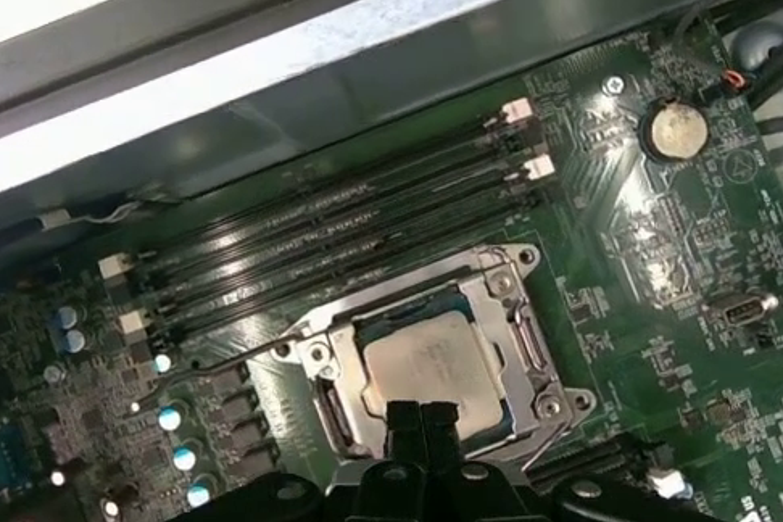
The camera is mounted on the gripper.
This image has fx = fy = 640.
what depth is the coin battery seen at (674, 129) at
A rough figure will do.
About 23 cm from the camera.
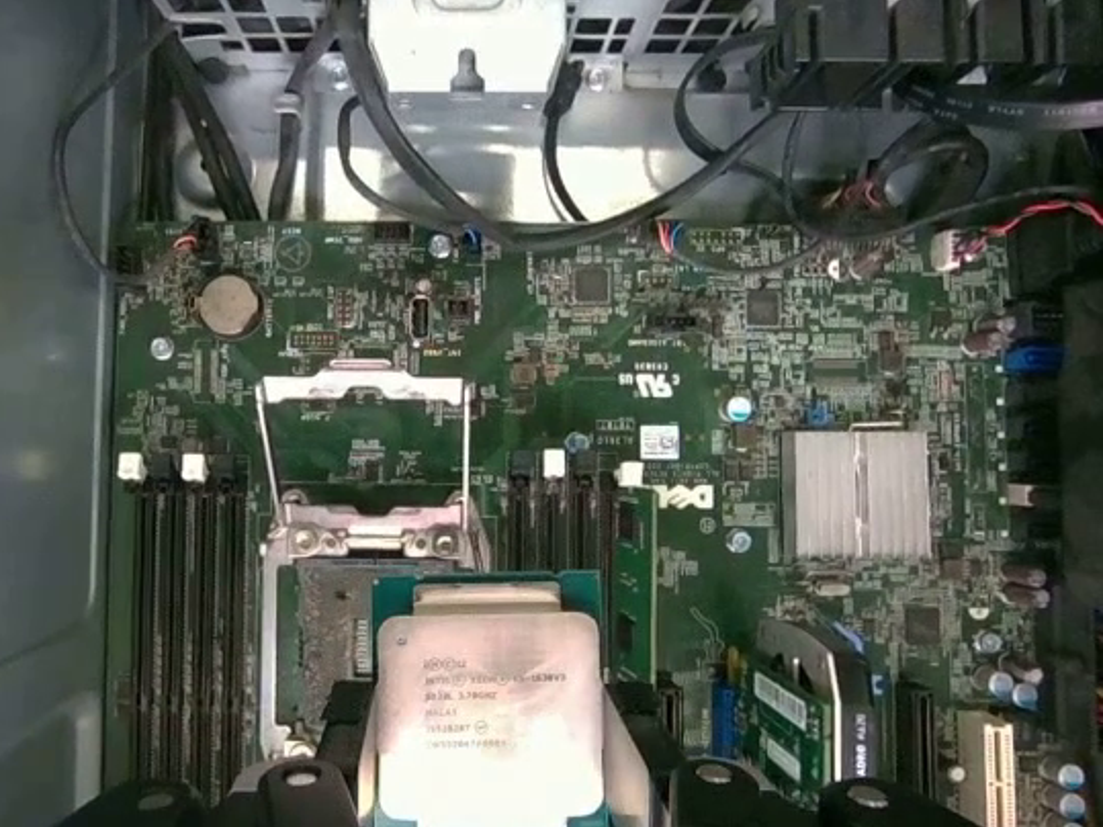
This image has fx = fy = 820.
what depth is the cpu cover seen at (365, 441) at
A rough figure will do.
About 27 cm from the camera.
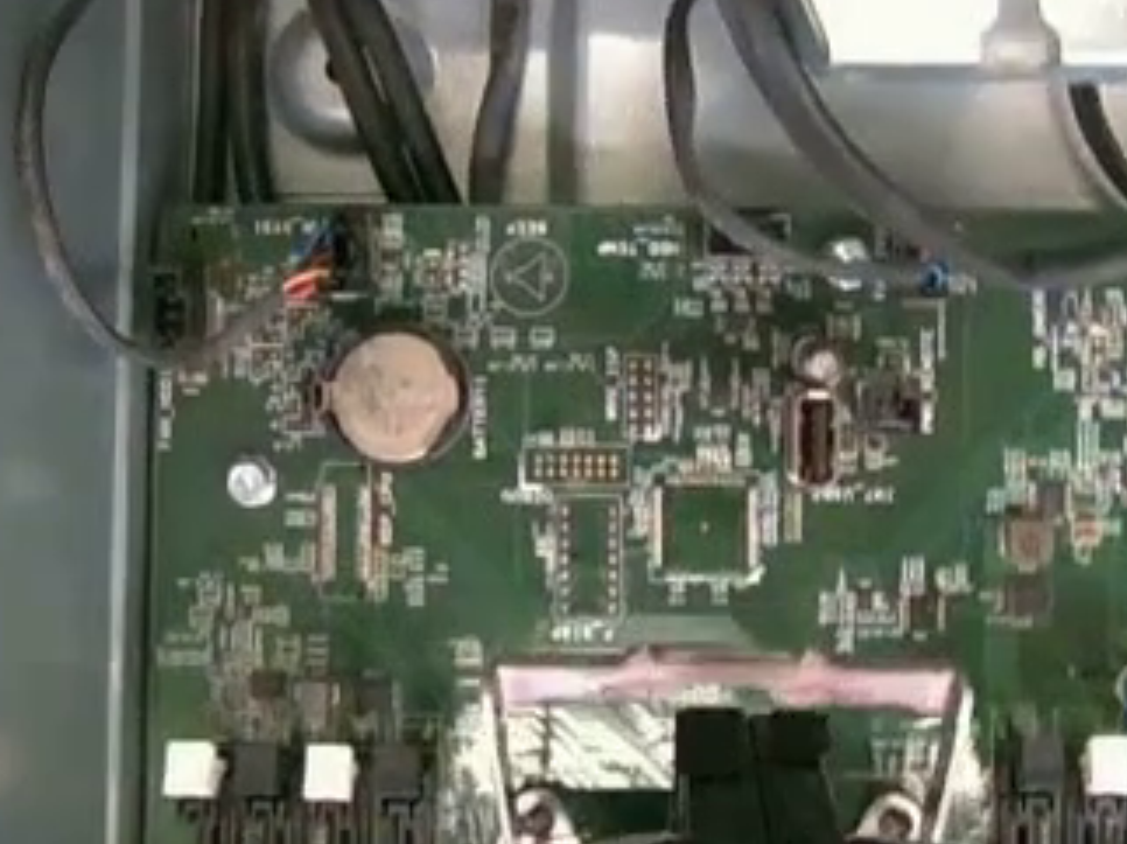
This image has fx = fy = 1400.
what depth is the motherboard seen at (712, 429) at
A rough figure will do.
About 22 cm from the camera.
